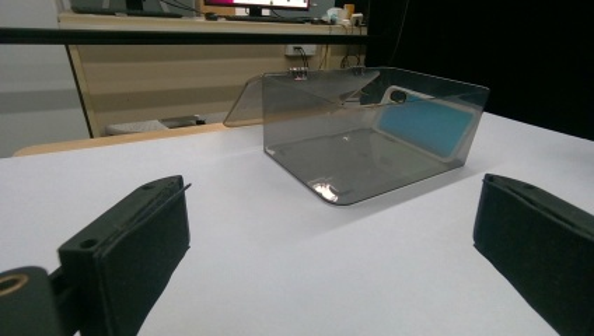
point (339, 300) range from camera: 20 cm.
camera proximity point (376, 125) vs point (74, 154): Point (376, 125).
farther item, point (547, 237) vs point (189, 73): Point (189, 73).
